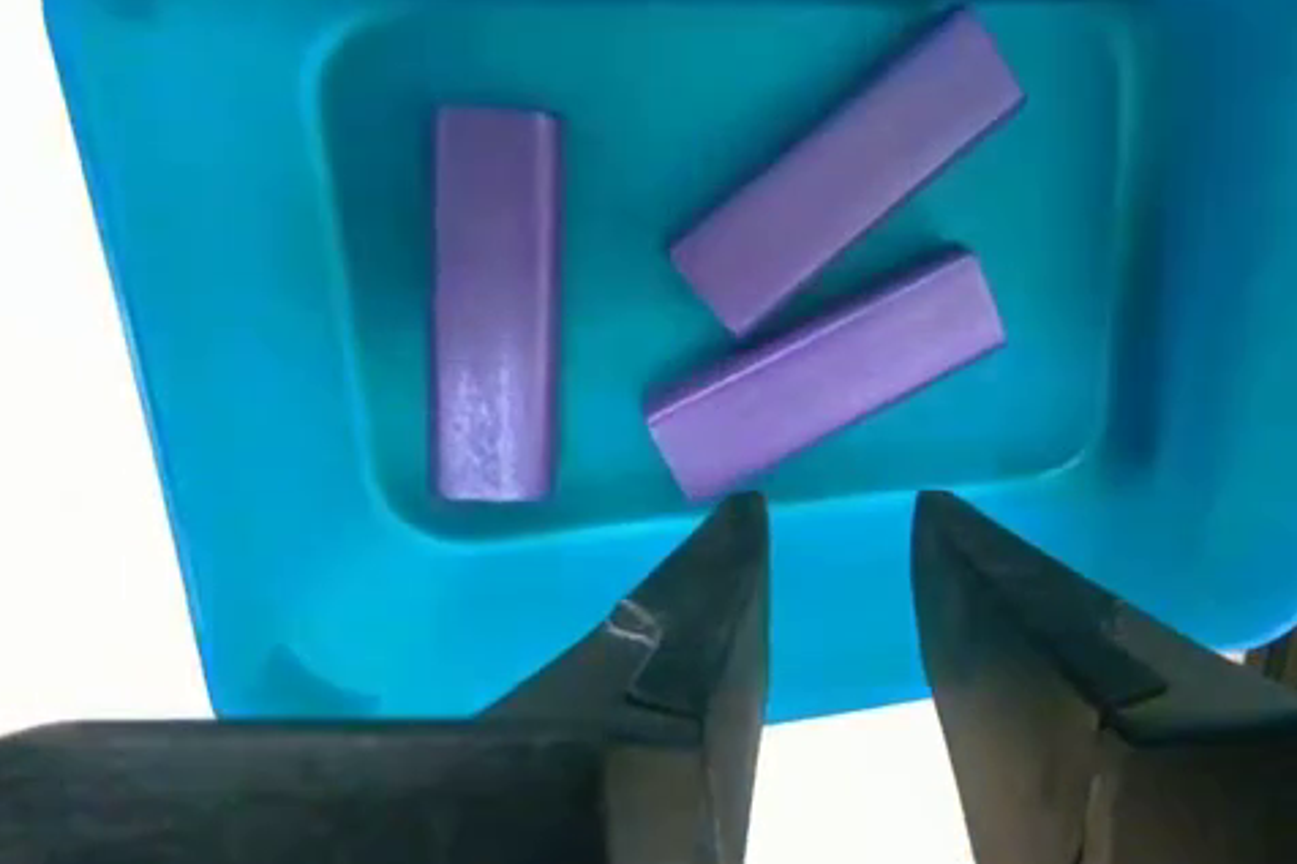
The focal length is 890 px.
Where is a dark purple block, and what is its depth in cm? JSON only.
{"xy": [497, 145], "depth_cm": 16.2}
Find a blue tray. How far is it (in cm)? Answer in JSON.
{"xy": [1170, 205], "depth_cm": 19.6}
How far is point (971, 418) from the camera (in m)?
0.21
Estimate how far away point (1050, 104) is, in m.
0.19
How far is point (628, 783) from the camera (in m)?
0.03
